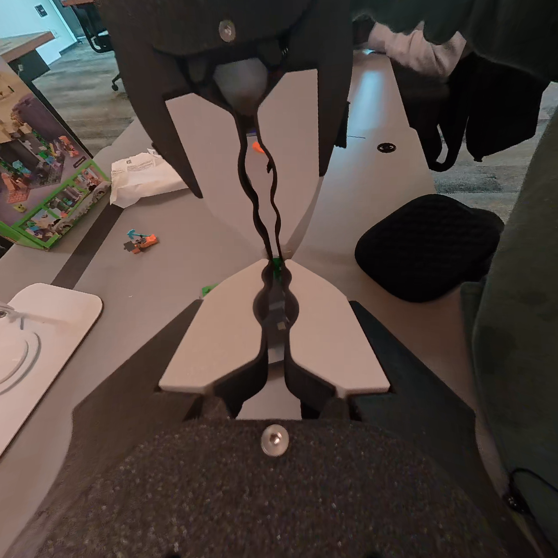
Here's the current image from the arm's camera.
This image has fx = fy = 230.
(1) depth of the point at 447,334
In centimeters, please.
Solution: Approx. 26.5 cm.
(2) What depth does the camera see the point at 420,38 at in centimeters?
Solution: Approx. 66.0 cm.
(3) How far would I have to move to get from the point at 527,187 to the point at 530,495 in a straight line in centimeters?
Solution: Approx. 24.4 cm.
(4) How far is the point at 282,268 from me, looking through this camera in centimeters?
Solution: Approx. 12.6 cm.
